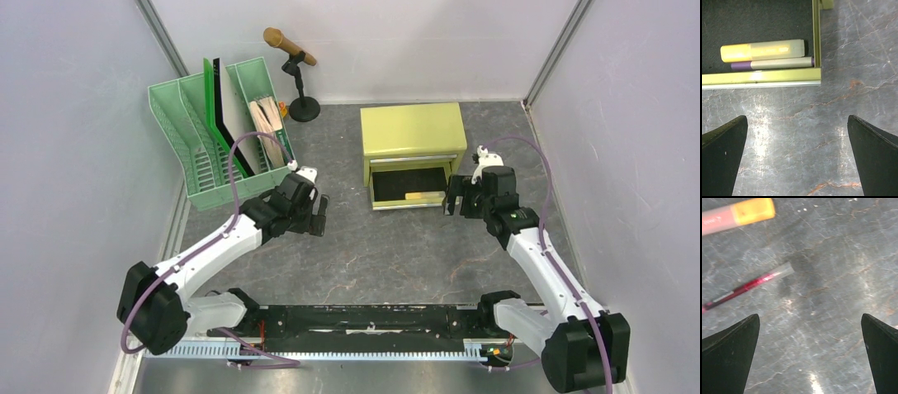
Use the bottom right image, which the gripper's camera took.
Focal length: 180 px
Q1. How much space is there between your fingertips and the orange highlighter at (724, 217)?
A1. Around 15.1 cm

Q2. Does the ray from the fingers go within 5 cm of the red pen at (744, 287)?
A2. No

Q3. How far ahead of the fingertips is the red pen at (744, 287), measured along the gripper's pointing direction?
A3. Around 7.5 cm

